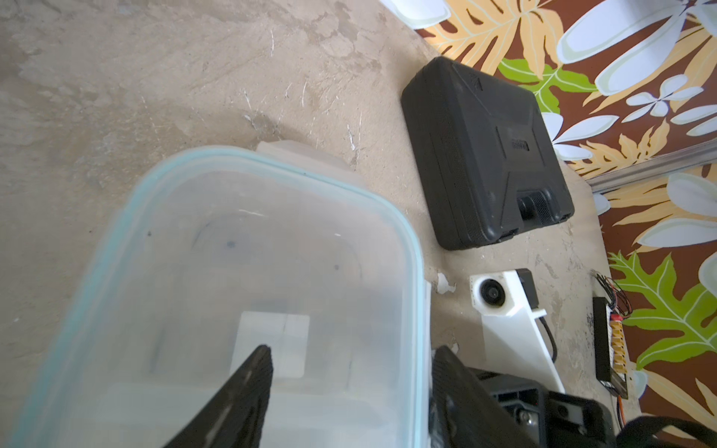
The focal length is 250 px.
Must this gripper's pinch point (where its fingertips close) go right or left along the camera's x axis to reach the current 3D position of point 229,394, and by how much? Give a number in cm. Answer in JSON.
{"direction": "left", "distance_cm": 3.6}

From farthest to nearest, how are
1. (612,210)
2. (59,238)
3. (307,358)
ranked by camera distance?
(612,210), (307,358), (59,238)

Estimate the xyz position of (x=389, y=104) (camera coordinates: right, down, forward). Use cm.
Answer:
(3.9, -12.7, 29.4)

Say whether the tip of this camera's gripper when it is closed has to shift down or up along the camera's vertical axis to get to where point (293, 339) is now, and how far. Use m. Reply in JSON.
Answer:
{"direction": "down", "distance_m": 0.027}

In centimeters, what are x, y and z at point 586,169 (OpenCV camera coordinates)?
(60.2, -12.4, 65.5)

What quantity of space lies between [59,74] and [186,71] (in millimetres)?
65

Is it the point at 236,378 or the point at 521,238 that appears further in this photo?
the point at 521,238

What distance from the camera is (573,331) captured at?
1.324 ft

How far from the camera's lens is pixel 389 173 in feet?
0.88

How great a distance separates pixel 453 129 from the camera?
0.793ft

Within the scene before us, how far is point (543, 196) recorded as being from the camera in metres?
0.32

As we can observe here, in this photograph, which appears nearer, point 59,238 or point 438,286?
point 59,238

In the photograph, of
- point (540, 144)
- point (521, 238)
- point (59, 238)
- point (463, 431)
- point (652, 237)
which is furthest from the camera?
point (652, 237)

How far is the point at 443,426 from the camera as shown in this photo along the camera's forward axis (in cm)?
8.6

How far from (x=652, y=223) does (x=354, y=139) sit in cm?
77.7

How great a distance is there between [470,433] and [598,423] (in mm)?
140

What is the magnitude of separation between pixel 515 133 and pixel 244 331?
34.1cm

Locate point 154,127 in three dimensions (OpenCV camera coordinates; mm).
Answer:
(-132, -57, 164)

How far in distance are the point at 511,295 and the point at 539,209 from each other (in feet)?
0.66

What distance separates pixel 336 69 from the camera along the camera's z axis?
263 mm

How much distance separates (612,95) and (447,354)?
63.4cm

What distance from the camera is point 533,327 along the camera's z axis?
7.22 inches

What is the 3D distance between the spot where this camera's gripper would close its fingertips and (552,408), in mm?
152

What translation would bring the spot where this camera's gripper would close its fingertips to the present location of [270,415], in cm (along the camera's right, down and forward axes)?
(-5.4, 6.5, 6.3)

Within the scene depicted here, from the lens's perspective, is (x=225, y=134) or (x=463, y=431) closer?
(x=463, y=431)

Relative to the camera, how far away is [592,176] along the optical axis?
676 millimetres

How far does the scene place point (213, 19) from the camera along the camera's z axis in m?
0.20
